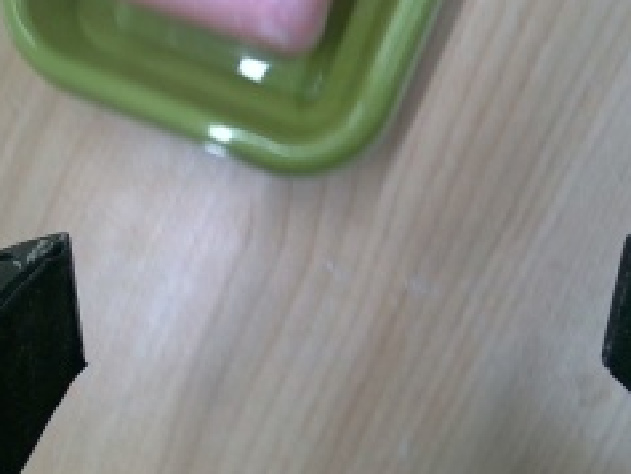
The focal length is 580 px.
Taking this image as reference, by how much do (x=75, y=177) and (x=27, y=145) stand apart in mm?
17

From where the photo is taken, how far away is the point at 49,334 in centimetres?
8.2

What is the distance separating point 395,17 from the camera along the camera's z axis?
0.122 metres

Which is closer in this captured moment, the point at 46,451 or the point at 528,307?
the point at 528,307

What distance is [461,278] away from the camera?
0.538 feet

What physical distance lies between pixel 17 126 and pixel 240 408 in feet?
0.357

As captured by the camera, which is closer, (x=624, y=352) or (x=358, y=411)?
(x=624, y=352)

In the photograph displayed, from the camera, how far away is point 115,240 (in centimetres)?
17.1

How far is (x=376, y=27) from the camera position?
12.6 centimetres

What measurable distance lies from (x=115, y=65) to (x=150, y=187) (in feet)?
0.136

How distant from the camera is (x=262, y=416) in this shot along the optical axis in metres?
0.178

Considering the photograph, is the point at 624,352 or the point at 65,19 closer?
the point at 624,352

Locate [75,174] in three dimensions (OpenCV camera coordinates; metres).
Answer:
(-0.071, -0.019, 0.168)

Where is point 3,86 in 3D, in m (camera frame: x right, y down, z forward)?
(-0.091, -0.044, 0.165)

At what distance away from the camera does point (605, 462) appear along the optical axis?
170mm

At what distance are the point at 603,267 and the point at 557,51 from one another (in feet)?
0.192

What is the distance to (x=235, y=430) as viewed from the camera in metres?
0.180

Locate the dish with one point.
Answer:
(304, 131)
